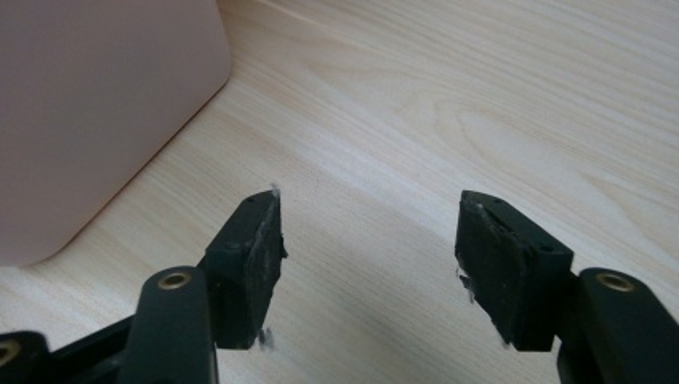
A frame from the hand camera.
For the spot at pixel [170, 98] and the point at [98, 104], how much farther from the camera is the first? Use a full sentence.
With the point at [98, 104] set to zero depth, the spot at pixel [170, 98] sits at 2.9 cm.
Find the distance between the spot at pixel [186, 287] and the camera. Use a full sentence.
The camera sees the spot at pixel [186, 287] at a depth of 6.4 cm.
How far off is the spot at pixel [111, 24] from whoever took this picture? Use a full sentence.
The distance from the camera to the spot at pixel [111, 24] is 12.0 cm.
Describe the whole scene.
A pair of black gripper fingers with worn, ragged inner pads reaches in from the bottom of the view, with nothing held between them. Beneath them is a pale surface with a wood-grain pattern. A plain pinkish object with rounded corners fills the upper left and is cut off by the edge of the photo.
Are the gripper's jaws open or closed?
Open
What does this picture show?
Two black gripper fingers are held over a light wood-grain surface, with part of a smooth pale pink object at the upper left.
